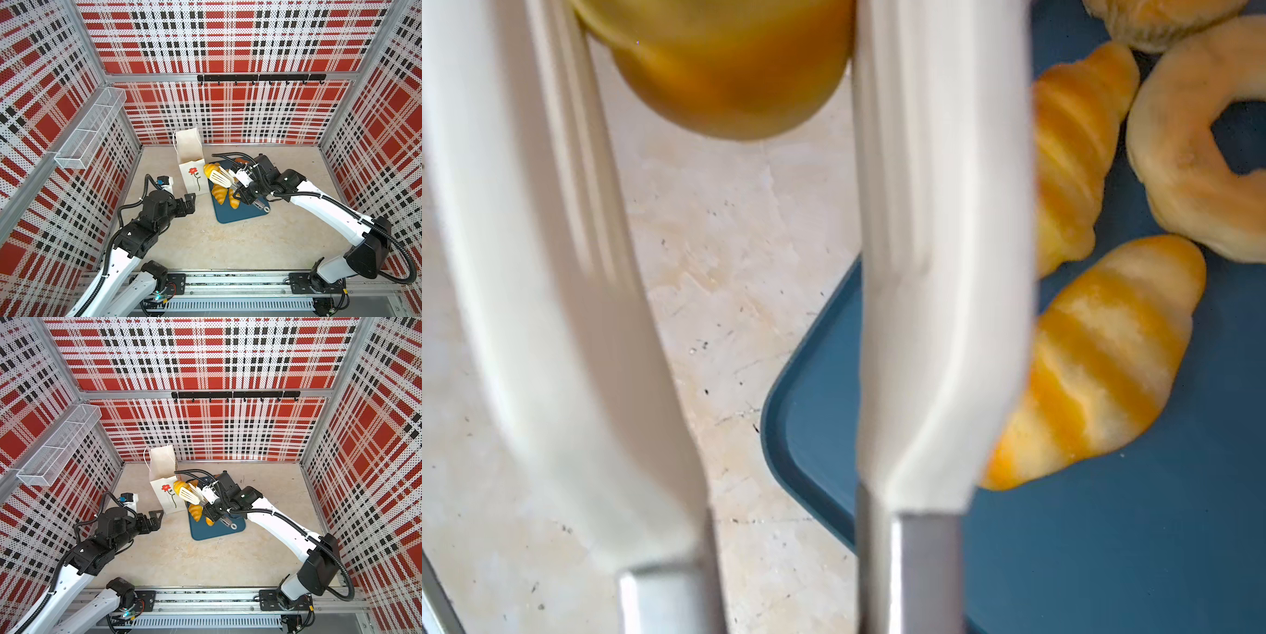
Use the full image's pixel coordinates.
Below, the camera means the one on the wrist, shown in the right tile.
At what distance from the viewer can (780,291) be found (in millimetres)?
333

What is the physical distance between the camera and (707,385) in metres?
0.33

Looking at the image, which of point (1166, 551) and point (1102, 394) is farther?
point (1166, 551)

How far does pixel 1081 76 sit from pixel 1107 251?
0.252 feet

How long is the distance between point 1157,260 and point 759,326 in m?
0.19

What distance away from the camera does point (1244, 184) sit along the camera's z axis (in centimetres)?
27.6

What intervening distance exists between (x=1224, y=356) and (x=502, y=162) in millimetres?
313

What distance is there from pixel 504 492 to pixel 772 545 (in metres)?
0.16

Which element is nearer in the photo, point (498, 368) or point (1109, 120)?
point (498, 368)

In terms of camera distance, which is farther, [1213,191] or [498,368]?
[1213,191]

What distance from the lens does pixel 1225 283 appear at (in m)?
0.29

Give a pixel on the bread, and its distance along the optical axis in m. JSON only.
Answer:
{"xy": [1262, 140], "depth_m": 0.301}

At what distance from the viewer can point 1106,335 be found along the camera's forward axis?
26.5 cm

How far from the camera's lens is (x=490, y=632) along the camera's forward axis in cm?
32.8

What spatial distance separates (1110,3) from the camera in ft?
0.99

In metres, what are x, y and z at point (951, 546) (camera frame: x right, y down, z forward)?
(0.010, 0.021, 0.062)

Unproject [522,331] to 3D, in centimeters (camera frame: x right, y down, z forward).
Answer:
(-2.5, 0.1, 4.7)

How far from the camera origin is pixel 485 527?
0.34 metres
